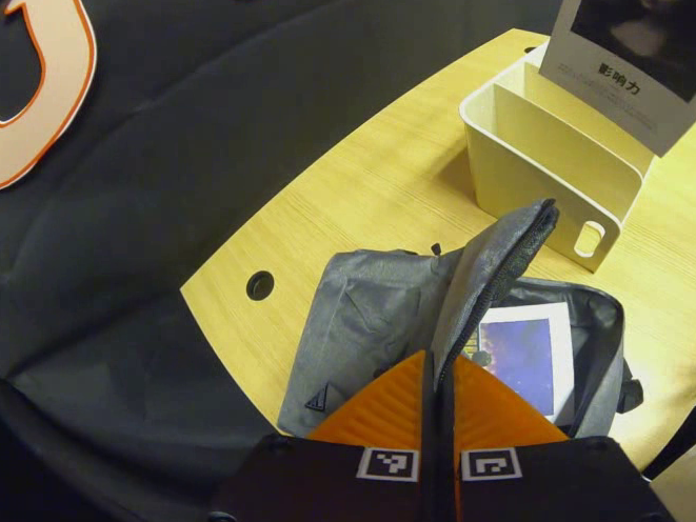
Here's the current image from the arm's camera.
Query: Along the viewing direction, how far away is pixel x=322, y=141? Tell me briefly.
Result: Pixel x=322, y=141 has a depth from the camera of 0.616 m.
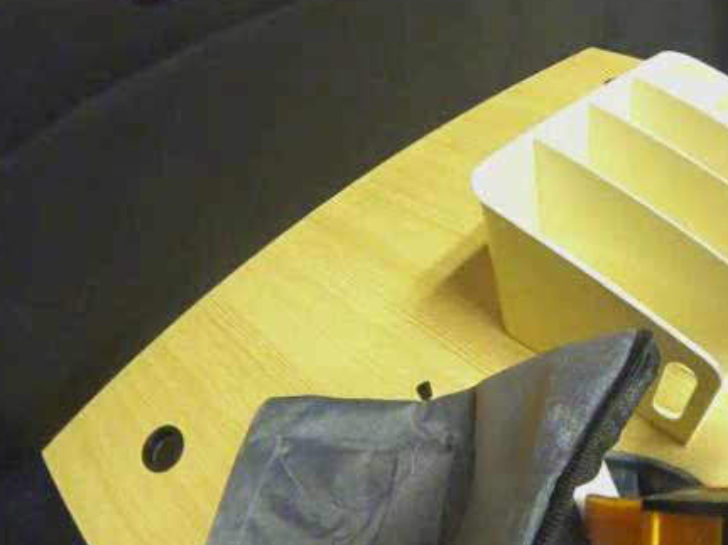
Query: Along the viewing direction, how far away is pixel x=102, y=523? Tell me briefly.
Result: Pixel x=102, y=523 has a depth from the camera of 0.475 m.
